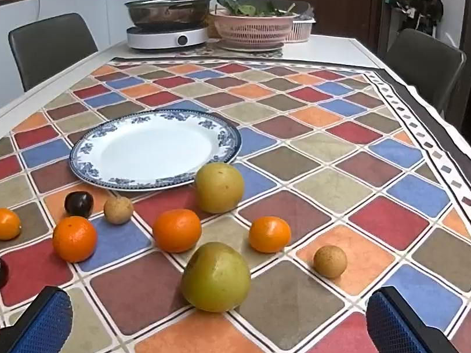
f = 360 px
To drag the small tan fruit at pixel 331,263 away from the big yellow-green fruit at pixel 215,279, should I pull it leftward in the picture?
No.
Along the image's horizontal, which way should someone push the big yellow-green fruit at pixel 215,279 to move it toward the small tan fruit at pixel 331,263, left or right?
Right.
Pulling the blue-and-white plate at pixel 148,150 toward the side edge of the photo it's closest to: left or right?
Left.
